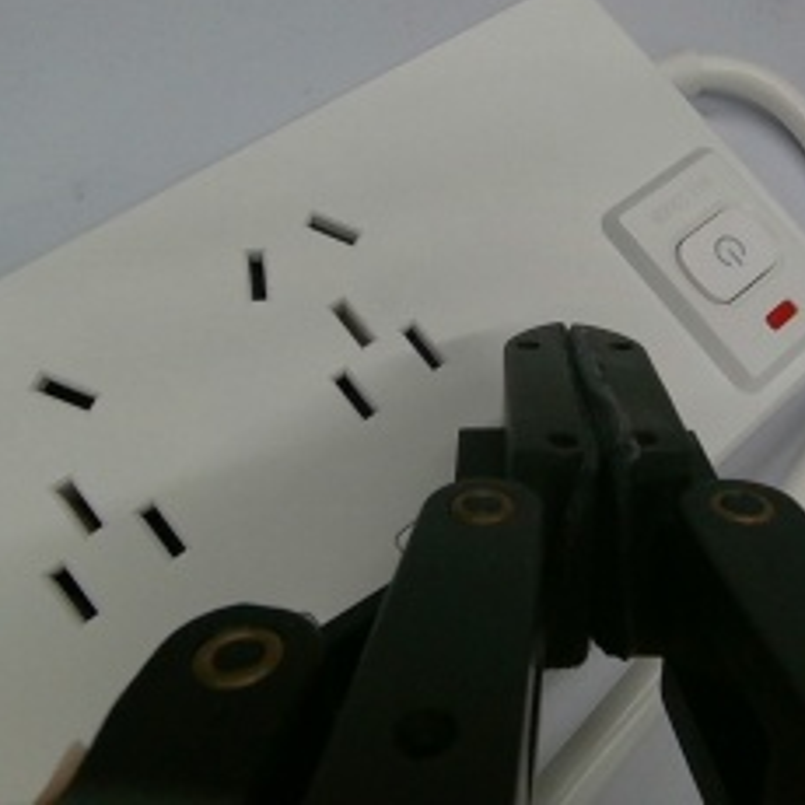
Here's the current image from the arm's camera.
I'm wondering how far the power strip at (134, 446) is from the white power button at (729, 253). A rough figure will do.
4 inches

How far away does the white power button at (729, 253) sit from the point where this was shot? A rough figure will do.
5 inches

check: width of the white power button at (729, 253) < 0.95 inches? Answer yes or no.
Yes

What's the distance to the power strip from the camera position? A rough figure will do.
4 inches

